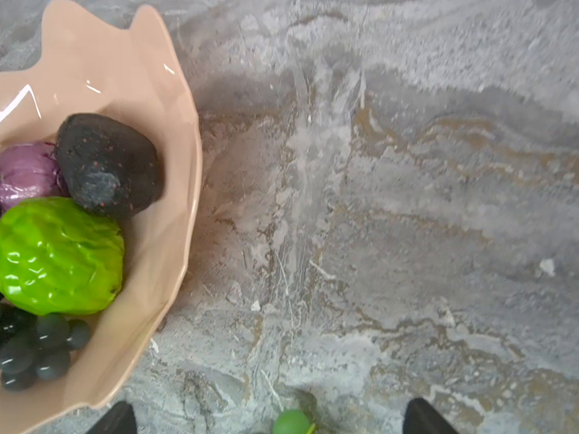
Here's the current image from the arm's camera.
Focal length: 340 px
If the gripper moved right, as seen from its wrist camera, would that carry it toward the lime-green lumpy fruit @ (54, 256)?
no
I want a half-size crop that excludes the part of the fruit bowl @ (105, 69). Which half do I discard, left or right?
left
